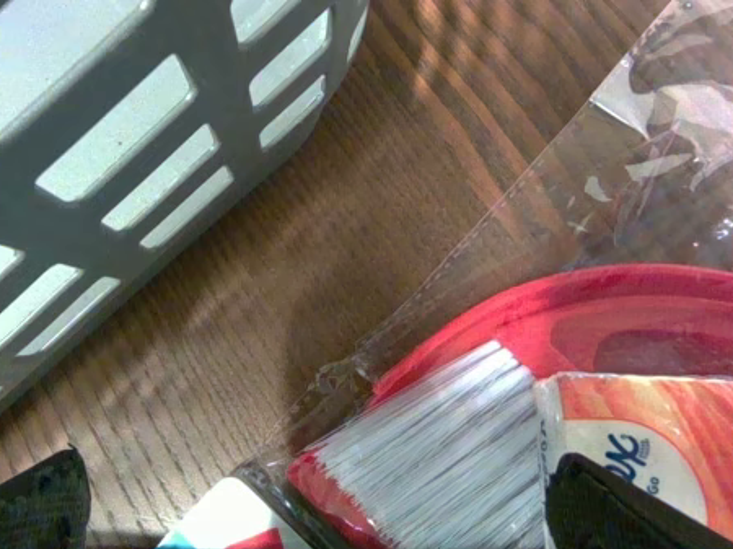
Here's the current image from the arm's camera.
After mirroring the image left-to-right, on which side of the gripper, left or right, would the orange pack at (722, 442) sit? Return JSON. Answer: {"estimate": "left"}
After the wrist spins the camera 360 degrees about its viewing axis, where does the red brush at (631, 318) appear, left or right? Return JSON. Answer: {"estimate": "right"}
